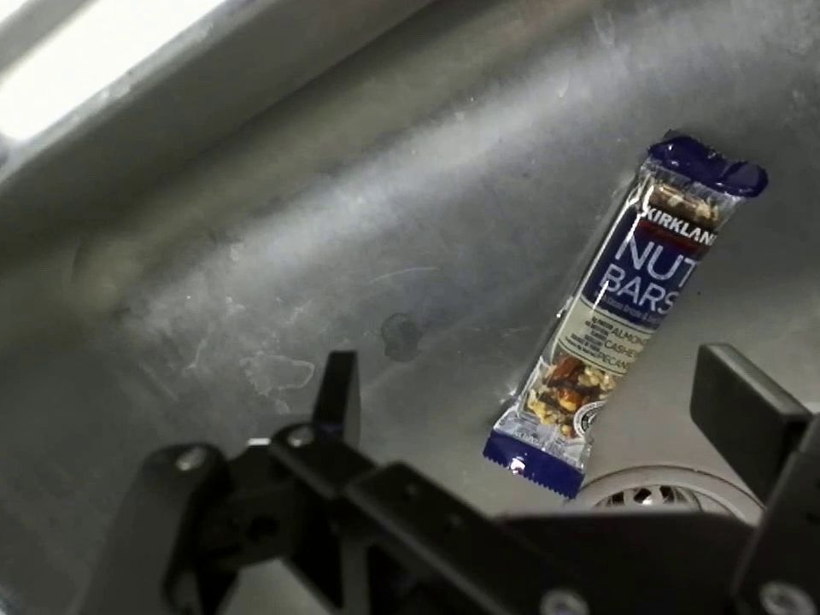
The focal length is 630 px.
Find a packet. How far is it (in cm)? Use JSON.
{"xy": [689, 189], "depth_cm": 23.3}
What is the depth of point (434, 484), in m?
0.095
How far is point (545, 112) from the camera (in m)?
0.241
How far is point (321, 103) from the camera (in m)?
0.246
